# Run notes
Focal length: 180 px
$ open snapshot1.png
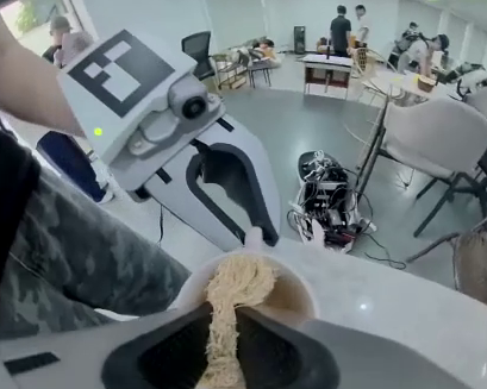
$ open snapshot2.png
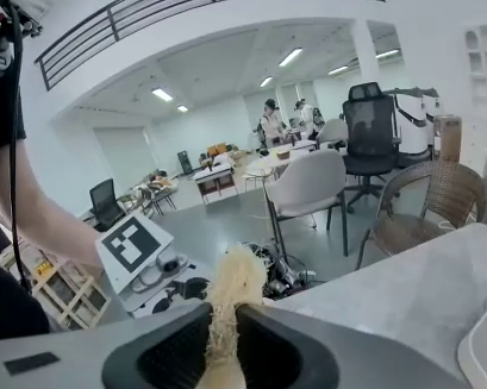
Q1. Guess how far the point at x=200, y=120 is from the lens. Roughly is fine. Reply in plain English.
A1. The camera is 4.95 m from the point at x=200, y=120.

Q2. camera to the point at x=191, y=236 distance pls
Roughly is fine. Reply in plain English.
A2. Depth: 2.01 m.

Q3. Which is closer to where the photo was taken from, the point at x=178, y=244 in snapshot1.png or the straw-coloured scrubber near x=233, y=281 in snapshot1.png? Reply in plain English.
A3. The straw-coloured scrubber near x=233, y=281 in snapshot1.png is closest.

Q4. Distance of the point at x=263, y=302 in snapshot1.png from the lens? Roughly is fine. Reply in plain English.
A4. 0.10 m or so.

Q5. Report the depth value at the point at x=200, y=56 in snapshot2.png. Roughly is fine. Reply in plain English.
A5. It's roughly 2.80 m from the lens.

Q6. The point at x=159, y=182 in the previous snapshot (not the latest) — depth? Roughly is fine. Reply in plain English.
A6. Close to 0.12 m.

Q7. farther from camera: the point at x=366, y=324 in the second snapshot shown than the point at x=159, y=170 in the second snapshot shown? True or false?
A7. False.

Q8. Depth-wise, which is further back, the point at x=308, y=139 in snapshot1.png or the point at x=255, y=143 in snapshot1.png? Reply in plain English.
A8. The point at x=308, y=139 in snapshot1.png is more distant.

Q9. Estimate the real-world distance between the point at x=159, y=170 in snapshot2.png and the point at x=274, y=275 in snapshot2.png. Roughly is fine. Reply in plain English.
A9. Approximately 5.19 m.

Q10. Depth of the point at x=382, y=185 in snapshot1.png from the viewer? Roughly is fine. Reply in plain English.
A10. I'd say 1.10 m.

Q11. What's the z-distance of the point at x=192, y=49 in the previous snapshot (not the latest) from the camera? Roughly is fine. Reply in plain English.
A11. The point at x=192, y=49 in the previous snapshot (not the latest) sits about 1.69 m away.

